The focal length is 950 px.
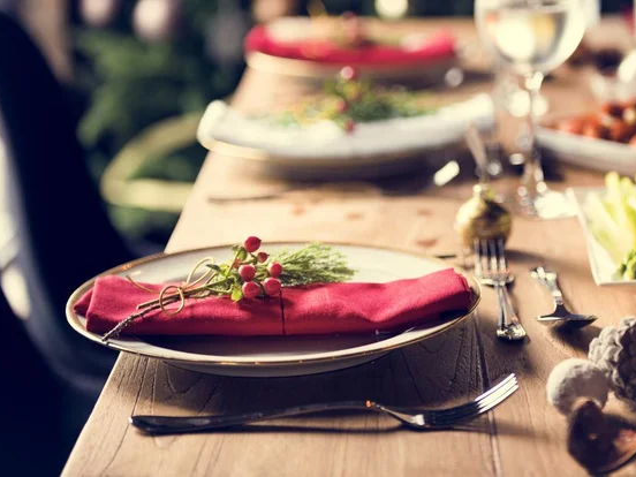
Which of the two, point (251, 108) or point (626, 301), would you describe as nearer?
point (626, 301)

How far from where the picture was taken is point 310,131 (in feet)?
4.83

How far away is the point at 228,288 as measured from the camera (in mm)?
838

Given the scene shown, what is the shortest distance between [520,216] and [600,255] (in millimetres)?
231

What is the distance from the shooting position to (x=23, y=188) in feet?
5.04

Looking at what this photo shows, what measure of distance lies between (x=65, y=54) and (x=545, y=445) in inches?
127

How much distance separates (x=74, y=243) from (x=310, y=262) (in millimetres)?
847

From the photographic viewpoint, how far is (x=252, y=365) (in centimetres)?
73

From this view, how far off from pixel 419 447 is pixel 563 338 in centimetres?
24

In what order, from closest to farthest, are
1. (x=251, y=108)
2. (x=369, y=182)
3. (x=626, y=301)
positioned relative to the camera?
(x=626, y=301)
(x=369, y=182)
(x=251, y=108)

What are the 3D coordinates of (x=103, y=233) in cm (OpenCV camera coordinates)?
(-39, -1, 173)

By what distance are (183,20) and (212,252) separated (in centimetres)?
181

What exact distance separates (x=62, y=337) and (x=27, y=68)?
0.47m

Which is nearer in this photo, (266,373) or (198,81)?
(266,373)

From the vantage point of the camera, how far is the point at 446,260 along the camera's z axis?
100 centimetres

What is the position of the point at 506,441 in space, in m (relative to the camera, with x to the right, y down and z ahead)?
(0.14, 0.15, 0.69)

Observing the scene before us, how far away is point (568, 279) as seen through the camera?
1.00 metres

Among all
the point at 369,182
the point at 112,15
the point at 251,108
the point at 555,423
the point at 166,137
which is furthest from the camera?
the point at 166,137

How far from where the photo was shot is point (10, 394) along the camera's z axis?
131cm

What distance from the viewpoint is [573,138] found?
1.39m

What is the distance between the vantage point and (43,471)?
4.26 feet

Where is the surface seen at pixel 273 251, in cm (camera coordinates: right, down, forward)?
(-5, 1, 98)

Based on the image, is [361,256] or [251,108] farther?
[251,108]
